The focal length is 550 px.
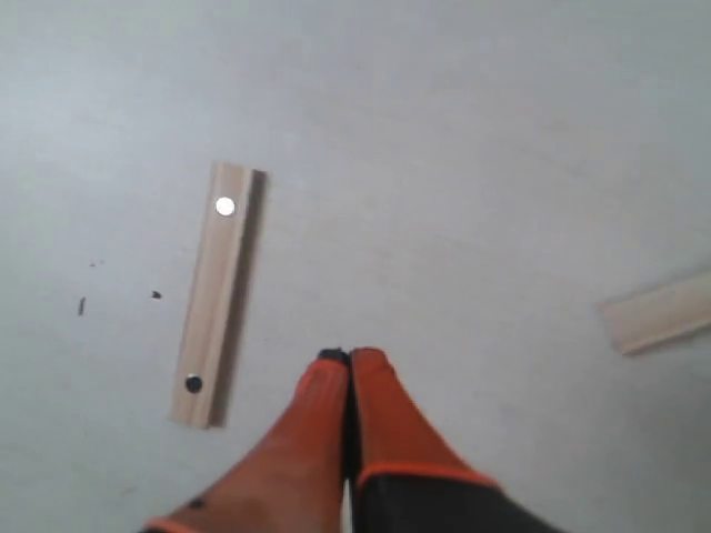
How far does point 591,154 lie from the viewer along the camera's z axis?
20.3 cm

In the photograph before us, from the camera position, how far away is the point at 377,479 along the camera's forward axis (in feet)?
0.232

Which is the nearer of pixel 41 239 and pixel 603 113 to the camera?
pixel 603 113

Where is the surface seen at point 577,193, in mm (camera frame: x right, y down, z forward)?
(83, -19, 204)

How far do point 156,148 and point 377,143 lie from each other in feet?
0.303

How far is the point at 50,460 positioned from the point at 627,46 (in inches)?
11.25

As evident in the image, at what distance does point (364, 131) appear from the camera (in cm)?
21.6

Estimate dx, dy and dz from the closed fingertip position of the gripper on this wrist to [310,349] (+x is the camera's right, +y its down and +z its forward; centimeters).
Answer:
(-1.7, 1.0, 10.1)

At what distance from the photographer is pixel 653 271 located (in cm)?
20.0

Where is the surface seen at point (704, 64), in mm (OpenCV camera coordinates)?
(125, -64, 197)

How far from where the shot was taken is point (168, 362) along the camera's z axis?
0.751 feet

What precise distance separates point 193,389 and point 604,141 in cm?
18.4

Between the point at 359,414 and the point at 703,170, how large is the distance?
17.1 centimetres

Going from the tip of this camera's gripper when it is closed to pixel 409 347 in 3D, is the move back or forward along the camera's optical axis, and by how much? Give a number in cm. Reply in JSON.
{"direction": "forward", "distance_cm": 9.5}

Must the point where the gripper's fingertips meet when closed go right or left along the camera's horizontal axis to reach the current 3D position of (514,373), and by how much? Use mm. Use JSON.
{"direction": "right", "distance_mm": 62}

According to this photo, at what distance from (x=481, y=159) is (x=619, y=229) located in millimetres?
56

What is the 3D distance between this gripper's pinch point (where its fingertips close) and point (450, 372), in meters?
0.102

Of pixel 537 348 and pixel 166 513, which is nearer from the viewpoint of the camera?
pixel 537 348

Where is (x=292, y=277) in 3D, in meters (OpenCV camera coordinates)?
(-0.025, 0.013, 0.222)

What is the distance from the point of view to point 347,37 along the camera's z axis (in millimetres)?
217

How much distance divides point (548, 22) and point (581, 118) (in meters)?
0.038

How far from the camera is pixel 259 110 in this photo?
0.223 metres

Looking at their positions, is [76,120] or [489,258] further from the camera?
[76,120]

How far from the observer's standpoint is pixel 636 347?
20.2cm

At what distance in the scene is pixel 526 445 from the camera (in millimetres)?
209
